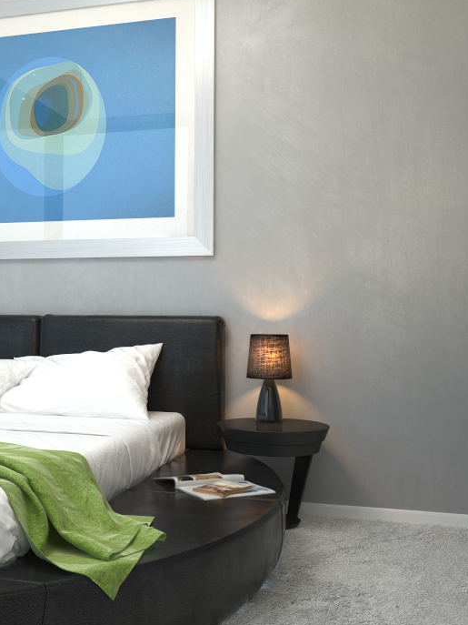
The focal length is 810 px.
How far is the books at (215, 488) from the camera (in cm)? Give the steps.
Opposite edges: (154, 479), (274, 492)
Physical span ≈ 45.4 cm
Span in the image = sqrt((274 - 154)^2 + (492 - 479)^2) = 121 px
Depth = focal length * physical span / span in the image = 810 * 45.4 / 121 = 303.9 cm
